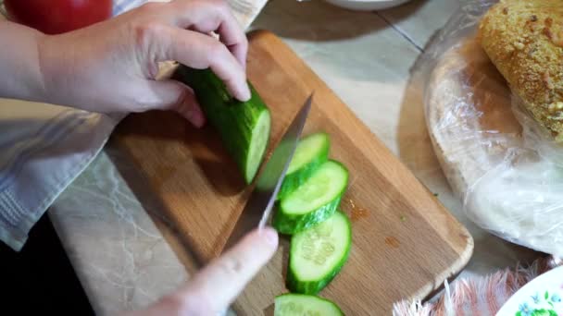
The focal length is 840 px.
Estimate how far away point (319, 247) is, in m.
0.538
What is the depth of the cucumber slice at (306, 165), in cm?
55.7
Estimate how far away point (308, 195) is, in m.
0.549
